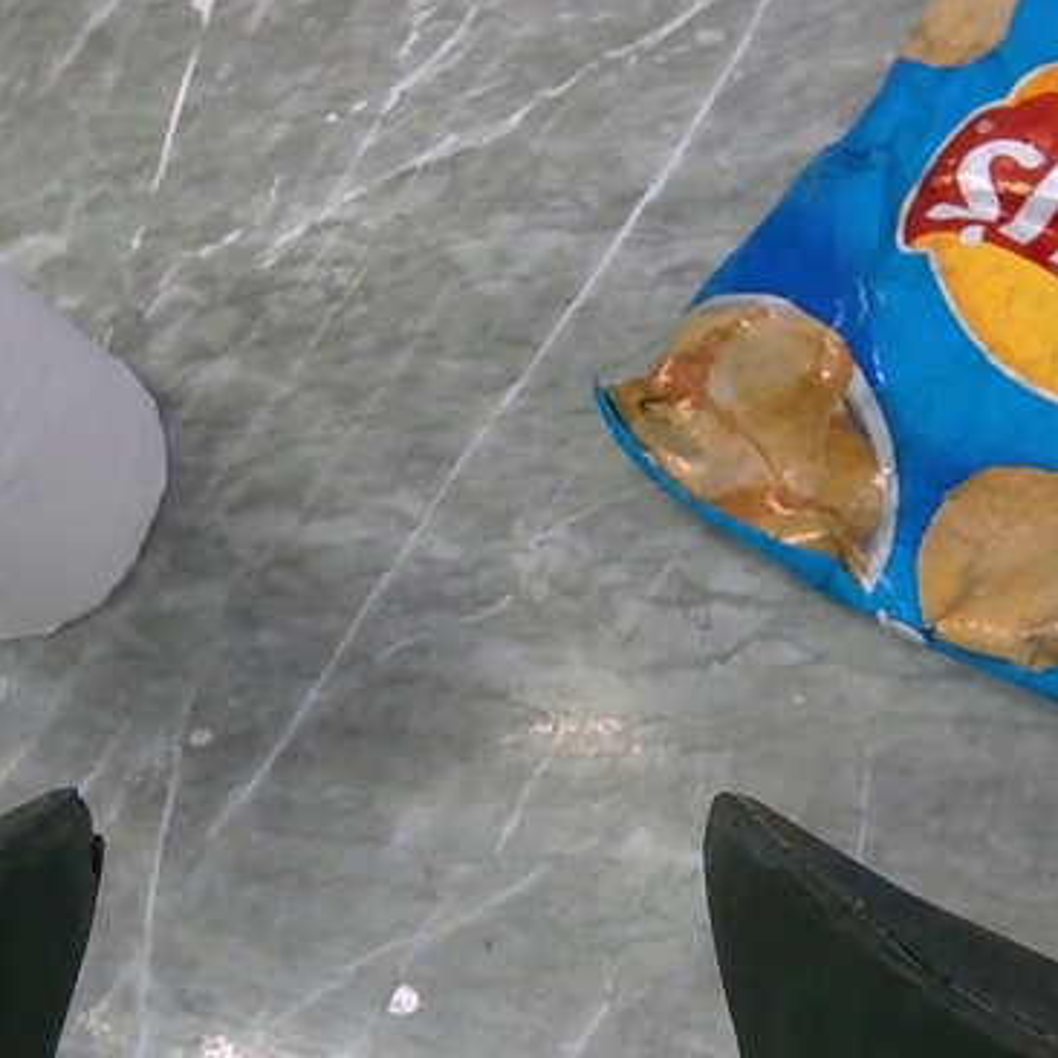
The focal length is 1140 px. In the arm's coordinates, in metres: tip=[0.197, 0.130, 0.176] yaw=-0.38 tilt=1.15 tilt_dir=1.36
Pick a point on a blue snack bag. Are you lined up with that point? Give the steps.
Blue snack bag: pixel (1007, 383)
Going straight down, the gripper lands at: (646, 896)
Offset right in the picture ≈ 0.099 m
Offset up in the picture ≈ 0.124 m
Picture right, in the arm's axes = (cos(yaw), sin(yaw)) = (cos(-0.38), sin(-0.38)) = (0.929, -0.371)
Picture up, in the arm's axes = (-sin(yaw), cos(yaw)) = (0.371, 0.929)
Move = offset right × picture right + offset up × picture up = 0.099 × (0.929, -0.371) + 0.124 × (0.371, 0.929) = (0.138, 0.078) m
Target = tip + move = (0.197, 0.130) + (0.138, 0.078) = (0.335, 0.208) m
Length of the move = √(0.138² + 0.078²) = 0.159 m
Lined up (within 0.02 m)? 0.159 ≥ 0.02, so no
